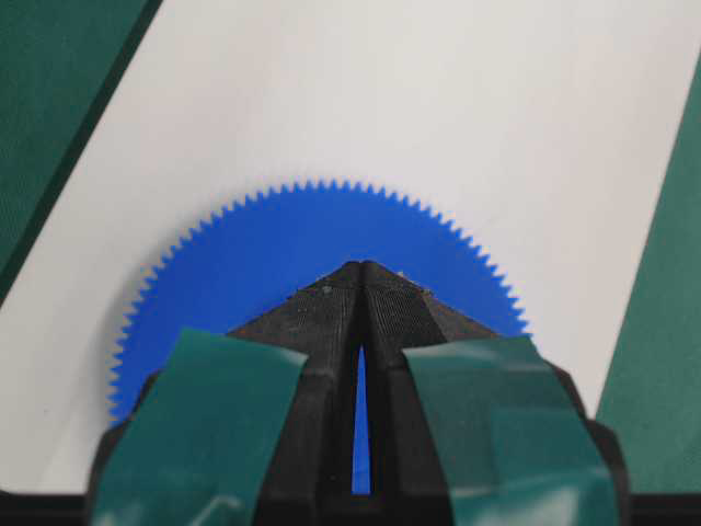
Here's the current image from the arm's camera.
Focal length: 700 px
Do you see a large gear anywhere? (yes/no)
Answer:
Yes
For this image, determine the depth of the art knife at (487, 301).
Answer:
The camera can't see the art knife from here.
